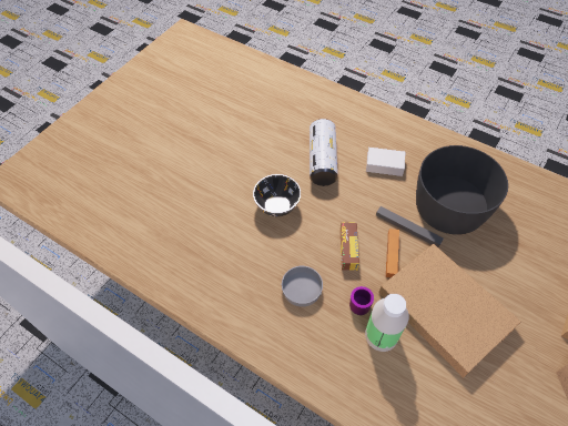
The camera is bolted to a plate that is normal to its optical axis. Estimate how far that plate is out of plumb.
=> 56 degrees.
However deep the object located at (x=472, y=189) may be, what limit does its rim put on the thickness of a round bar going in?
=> 14.6 cm.
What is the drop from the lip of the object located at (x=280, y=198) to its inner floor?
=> 3.9 cm.
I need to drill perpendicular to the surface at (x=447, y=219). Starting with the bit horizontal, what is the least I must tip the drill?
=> 6 degrees.
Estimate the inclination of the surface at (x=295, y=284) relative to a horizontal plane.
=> 0 degrees.
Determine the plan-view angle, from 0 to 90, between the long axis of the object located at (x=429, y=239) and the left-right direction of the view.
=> 34 degrees.
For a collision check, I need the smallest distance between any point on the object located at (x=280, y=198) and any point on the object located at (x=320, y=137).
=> 3.6 cm.
